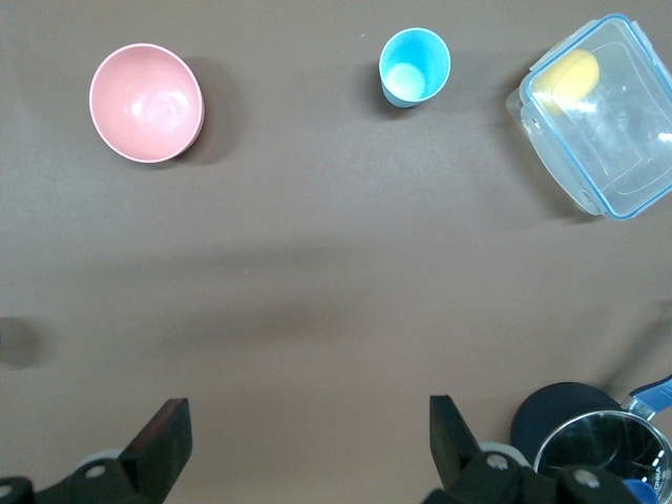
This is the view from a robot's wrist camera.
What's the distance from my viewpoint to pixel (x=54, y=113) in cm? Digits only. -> 52.3
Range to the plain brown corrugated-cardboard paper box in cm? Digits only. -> No plain brown corrugated-cardboard paper box visible
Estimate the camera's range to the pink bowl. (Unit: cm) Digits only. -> 50.7
